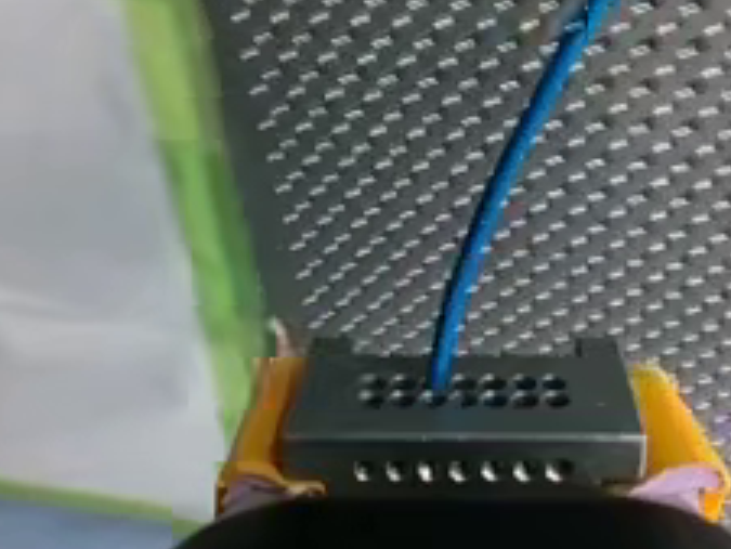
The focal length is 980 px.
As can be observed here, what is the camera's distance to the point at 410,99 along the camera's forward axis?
474 mm

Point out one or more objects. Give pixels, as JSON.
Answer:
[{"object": "connector", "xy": [462, 420]}, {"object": "blue cable", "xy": [534, 121]}]

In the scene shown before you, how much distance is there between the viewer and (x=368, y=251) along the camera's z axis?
0.548 m

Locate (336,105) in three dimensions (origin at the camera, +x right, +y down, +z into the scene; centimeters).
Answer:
(-1.5, -8.4, 49.0)

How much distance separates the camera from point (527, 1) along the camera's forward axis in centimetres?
42.5

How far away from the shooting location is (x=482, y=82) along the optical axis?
459 millimetres

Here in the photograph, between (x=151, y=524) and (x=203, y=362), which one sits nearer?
(x=203, y=362)

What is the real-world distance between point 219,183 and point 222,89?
61mm

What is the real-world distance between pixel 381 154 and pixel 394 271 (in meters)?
0.078

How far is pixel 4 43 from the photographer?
1.743ft

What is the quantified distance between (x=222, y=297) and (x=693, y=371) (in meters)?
0.282

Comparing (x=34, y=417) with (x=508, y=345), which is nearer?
(x=508, y=345)

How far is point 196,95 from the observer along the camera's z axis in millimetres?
512

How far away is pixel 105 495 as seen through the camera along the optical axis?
0.808 meters

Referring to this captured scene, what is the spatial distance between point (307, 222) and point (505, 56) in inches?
6.16

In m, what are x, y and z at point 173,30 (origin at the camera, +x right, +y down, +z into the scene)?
(-0.094, -0.120, 0.490)

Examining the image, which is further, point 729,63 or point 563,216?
point 563,216

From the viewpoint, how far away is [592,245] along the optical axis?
499 mm
